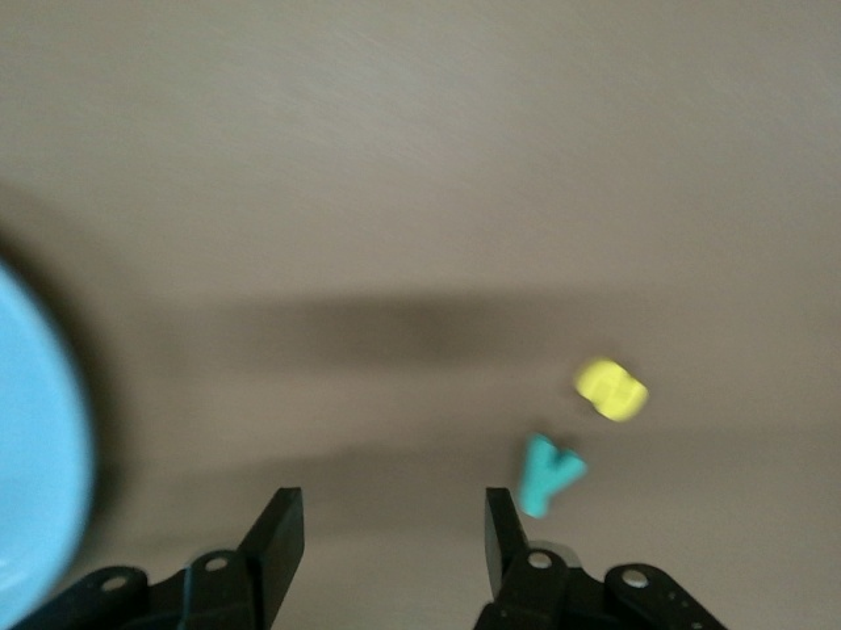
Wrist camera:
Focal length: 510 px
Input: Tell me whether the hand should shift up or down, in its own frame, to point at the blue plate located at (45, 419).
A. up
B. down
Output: A
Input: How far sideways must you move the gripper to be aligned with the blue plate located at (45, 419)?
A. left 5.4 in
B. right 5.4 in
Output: A
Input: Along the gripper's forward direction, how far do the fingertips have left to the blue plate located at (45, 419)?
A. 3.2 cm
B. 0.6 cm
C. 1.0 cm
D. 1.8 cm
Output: A
